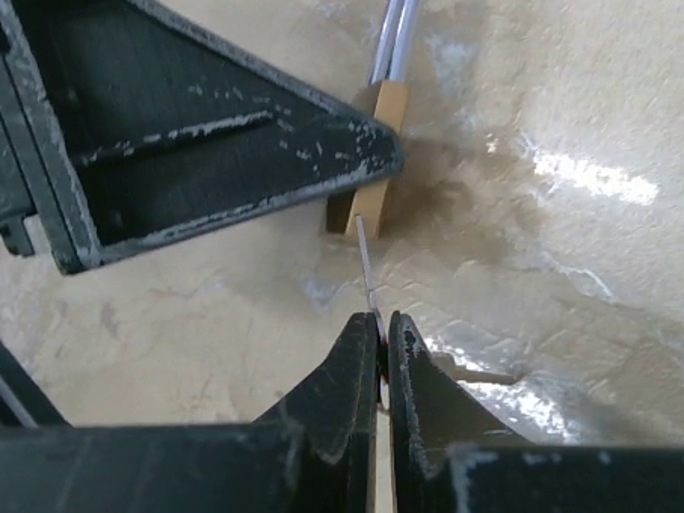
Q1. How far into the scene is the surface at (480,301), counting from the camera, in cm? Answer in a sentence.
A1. From where the picture was taken, the surface at (480,301) is about 18.9 cm away.

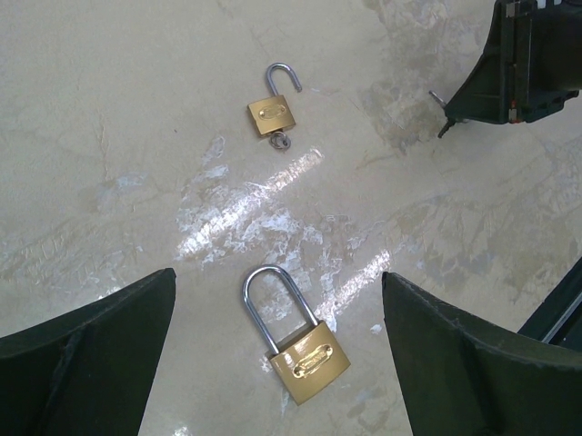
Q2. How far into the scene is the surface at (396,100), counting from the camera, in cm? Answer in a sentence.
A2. From where the picture was taken, the surface at (396,100) is about 37.2 cm away.

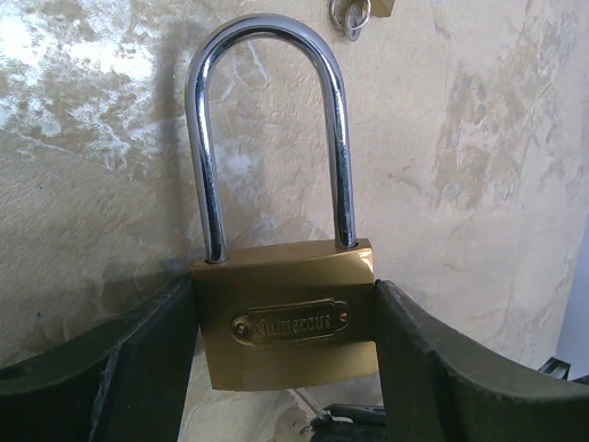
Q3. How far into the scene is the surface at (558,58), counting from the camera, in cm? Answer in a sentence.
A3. From where the picture was taken, the surface at (558,58) is about 34.7 cm away.

